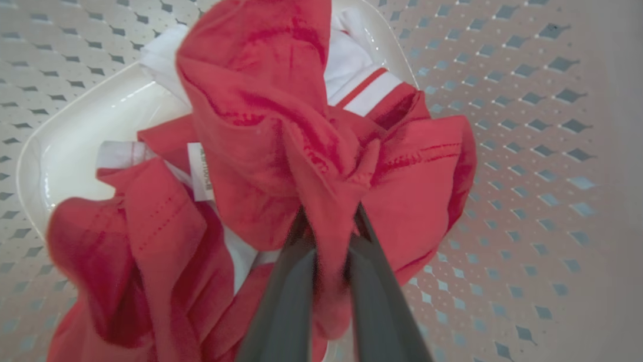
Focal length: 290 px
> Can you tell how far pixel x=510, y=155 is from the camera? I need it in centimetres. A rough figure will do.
Maybe 14 cm.
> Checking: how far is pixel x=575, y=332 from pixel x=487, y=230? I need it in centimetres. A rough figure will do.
My estimate is 6 cm.
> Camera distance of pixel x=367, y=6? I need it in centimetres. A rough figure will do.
16 cm, roughly.
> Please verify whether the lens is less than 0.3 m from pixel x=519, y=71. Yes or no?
Yes
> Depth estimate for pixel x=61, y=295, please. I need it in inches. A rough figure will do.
It's about 7 in away.
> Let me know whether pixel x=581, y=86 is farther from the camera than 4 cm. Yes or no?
Yes
